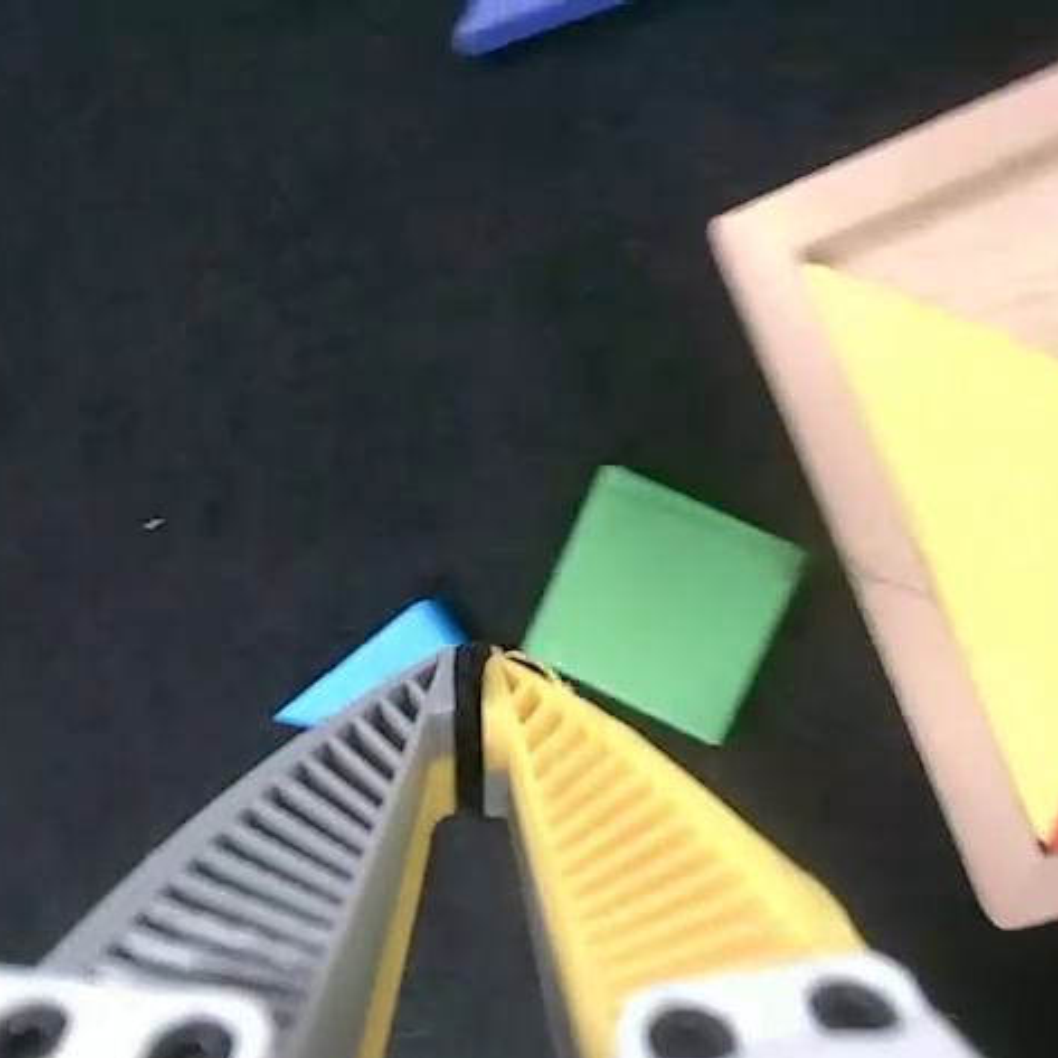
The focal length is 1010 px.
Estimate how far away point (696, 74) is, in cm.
17.1
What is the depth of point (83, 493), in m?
0.19
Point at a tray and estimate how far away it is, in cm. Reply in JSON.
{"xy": [790, 370], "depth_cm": 16.4}
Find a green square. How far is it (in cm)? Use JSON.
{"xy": [660, 602], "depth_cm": 16.5}
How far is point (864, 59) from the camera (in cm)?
16.6
